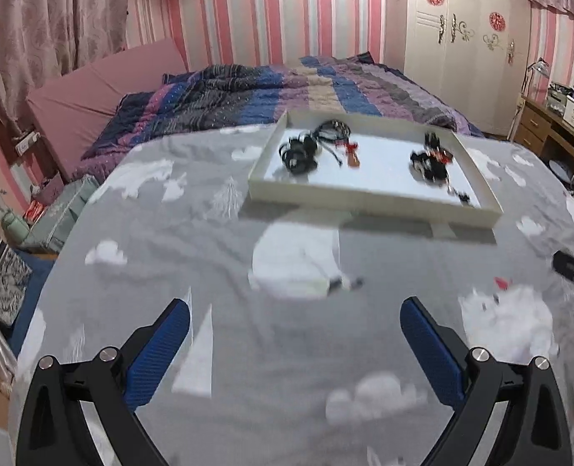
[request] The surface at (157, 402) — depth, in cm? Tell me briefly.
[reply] Estimated at 15.9 centimetres.
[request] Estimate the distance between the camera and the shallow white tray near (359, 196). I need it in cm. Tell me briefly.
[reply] Close to 28.1 centimetres.
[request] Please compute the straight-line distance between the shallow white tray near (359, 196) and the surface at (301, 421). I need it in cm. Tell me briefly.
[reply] Somewhere around 23.3 centimetres.
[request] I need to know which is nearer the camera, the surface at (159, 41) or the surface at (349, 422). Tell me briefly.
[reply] Going with the surface at (349, 422).
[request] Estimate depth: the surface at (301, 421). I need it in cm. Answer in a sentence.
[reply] I'd say 15.3 centimetres.
